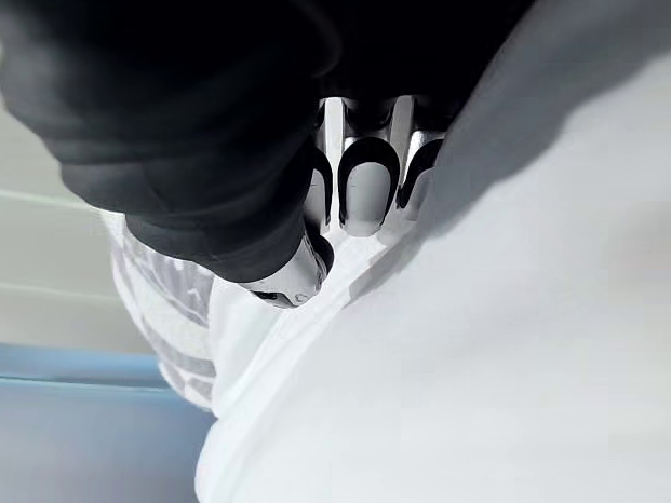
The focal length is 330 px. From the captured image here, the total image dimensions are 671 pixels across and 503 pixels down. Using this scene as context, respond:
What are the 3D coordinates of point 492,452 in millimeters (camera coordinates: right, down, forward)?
(29, 38, 60)

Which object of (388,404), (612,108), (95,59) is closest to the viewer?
(95,59)

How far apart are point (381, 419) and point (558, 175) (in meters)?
0.069

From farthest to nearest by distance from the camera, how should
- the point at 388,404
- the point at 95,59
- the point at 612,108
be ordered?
1. the point at 388,404
2. the point at 612,108
3. the point at 95,59

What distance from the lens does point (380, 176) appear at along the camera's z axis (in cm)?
9.7

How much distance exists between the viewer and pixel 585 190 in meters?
0.061

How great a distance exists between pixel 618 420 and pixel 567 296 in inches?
0.84

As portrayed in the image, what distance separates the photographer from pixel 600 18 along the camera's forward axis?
58 millimetres

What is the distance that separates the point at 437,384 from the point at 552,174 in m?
0.050

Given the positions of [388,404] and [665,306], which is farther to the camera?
[388,404]

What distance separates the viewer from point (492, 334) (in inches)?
2.74

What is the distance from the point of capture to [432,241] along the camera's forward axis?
9.2 cm

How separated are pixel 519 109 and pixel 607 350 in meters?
0.052

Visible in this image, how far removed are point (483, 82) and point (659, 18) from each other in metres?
0.040

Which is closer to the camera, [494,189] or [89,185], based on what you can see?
[89,185]

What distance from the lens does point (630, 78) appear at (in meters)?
0.055

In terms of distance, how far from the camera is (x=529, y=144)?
7.0cm

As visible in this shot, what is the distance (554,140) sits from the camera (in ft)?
0.214

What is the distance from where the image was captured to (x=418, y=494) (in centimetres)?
6.7

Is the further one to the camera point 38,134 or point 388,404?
point 388,404

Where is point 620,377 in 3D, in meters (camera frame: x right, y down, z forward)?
(0.045, 0.020, 0.052)

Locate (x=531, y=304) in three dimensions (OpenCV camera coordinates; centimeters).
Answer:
(3.9, 1.1, 6.6)
